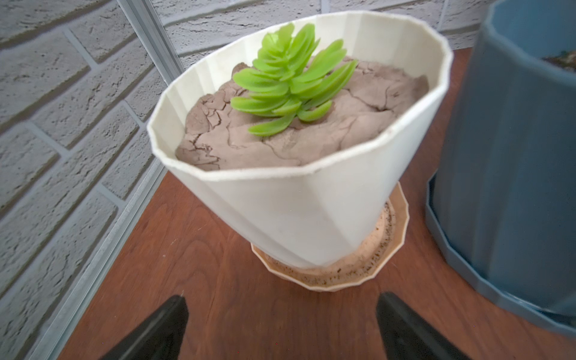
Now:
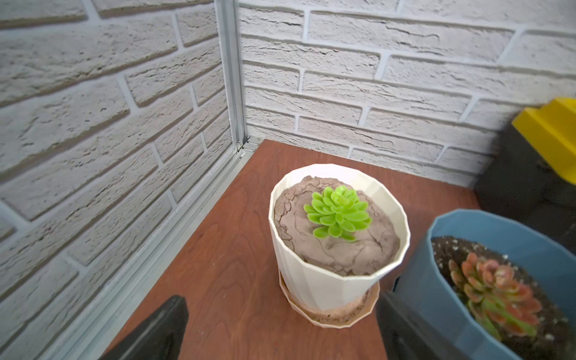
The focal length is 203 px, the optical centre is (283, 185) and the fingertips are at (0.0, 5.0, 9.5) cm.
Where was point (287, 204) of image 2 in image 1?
[213, 116]
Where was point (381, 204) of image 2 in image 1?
[371, 52]
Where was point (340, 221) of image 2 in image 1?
[296, 89]
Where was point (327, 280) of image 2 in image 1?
[273, 189]
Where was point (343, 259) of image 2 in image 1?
[316, 153]
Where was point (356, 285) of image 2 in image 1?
[348, 181]
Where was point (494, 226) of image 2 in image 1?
out of view
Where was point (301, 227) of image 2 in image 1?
[239, 140]
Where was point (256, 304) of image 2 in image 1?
[229, 290]
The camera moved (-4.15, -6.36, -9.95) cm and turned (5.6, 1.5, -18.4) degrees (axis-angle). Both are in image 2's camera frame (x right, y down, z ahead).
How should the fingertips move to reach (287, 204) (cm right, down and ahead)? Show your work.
Match in image 1: (213, 116)
Lens distortion: small
Corrected for the turn = (213, 116) rotated by (-5.6, -1.5, 18.4) degrees = (231, 118)
Shift in y = 118 - 204 = -86 px
Pixels from centre = 118 - 185 = -67 px
Depth = (focal length · move down - pixels from centre · move ahead) / shift = (203 · (-6.36) - (-67) · (-9.95)) / (-86) = (-1291.08 - 666.65) / (-86) = -1957.73 / (-86) = 22.8 cm
Right of the camera = (x - centre x) · depth / focal length = (287 - 283) · 22.8 / 203 = 0.4 cm
Down from the camera = (y - centre y) · depth / focal length = (204 - 185) · 22.8 / 203 = 2.1 cm
From the fingertips = (right, down, depth) - fingertips = (0.4, 2.1, 22.8) - (0.0, 5.0, 9.5) = (0.4, -2.9, 13.3) cm
If I closed now, would that point be between the fingertips? no
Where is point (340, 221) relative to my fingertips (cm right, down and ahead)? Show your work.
Match in image 1: (296, 89)
Lens distortion: small
Corrected for the turn = (296, 89) rotated by (-5.6, -1.5, 18.4) degrees = (316, 120)
Shift in y = 120 - 221 = -101 px
Pixels from centre = 120 - 185 = -65 px
Depth = (focal length · move down - pixels from centre · move ahead) / shift = (203 · (-6.36) - (-65) · (-9.95)) / (-101) = (-1291.08 - 646.75) / (-101) = -1937.83 / (-101) = 19.2 cm
Right of the camera ≈ 5.4 cm
Down from the camera ≈ 3.2 cm
From the fingertips = (right, down, depth) - fingertips = (5.4, 3.2, 19.2) - (0.0, 5.0, 9.5) = (5.4, -1.8, 9.7) cm
If I closed now, would that point be between the fingertips? no
